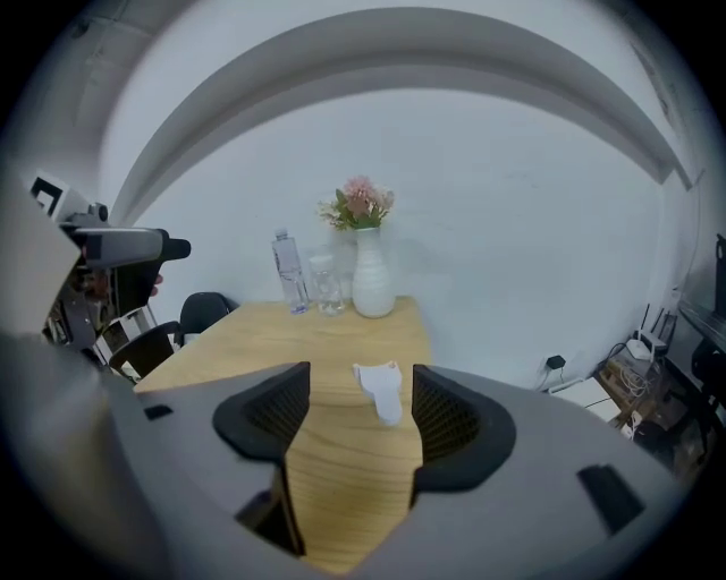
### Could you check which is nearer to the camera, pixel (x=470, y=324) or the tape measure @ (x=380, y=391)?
tape measure @ (x=380, y=391)

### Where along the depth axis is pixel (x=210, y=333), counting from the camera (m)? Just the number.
0.384

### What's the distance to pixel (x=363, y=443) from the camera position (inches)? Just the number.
5.8

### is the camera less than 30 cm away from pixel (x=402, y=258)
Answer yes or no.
No

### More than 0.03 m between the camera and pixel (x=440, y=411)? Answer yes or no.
Yes

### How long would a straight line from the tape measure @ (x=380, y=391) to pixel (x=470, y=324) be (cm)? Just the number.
42.6

